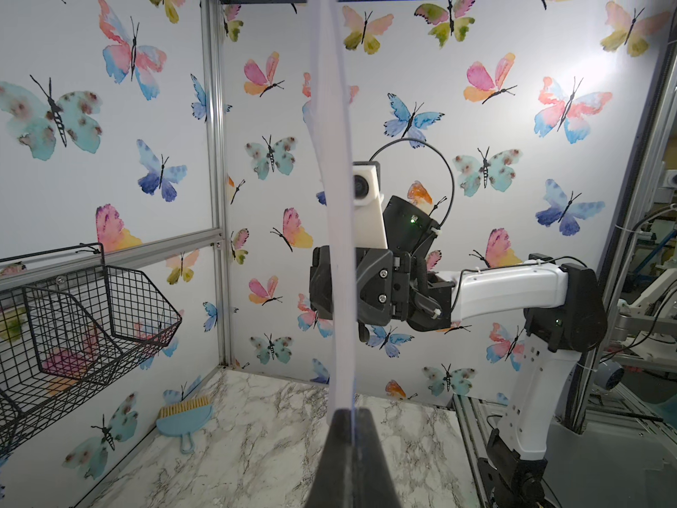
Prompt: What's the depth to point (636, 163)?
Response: Roughly 61.8 cm.

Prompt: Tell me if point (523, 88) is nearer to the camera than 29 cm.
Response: No.

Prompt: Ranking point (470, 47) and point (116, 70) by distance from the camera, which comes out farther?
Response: Point (470, 47).

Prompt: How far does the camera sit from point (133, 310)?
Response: Roughly 57.3 cm.

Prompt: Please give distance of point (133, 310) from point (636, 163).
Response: Roughly 111.1 cm.

